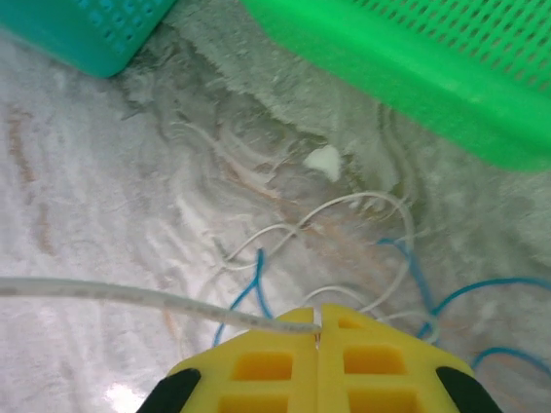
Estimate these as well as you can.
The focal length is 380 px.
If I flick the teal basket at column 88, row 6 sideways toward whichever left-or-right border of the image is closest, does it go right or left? left
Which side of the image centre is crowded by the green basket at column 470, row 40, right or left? right
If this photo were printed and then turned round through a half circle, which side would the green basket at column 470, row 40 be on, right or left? left
